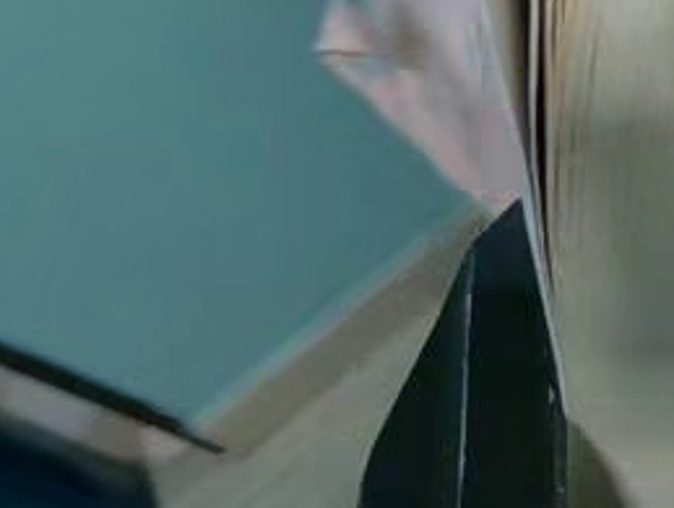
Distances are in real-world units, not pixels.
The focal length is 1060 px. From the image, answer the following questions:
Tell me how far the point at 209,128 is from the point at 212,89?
0.108 feet

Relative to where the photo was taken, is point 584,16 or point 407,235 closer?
point 584,16

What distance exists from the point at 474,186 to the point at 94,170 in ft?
1.259

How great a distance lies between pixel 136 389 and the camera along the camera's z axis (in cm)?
98.5

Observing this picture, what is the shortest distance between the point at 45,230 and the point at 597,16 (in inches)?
32.65

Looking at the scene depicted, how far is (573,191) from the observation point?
0.212 feet

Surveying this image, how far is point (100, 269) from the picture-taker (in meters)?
0.886

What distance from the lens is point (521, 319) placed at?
76mm

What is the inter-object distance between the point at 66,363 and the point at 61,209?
0.152 metres

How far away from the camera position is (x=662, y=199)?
0.211 ft

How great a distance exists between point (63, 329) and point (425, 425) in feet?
2.872

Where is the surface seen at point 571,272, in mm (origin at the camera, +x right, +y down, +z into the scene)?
(15, 1, 67)

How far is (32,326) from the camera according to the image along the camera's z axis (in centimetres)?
90.9

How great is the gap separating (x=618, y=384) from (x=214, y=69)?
747 mm

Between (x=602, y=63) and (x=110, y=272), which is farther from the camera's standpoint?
(x=110, y=272)

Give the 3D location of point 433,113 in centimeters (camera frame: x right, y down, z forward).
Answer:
(5.0, -7.4, 56.1)

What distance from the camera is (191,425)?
1042 mm

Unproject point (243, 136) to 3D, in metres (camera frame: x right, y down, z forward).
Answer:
(-0.070, -0.090, 0.835)

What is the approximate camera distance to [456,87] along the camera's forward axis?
0.493 metres

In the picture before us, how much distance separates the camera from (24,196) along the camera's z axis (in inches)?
32.98

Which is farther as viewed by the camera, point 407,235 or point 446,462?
point 407,235
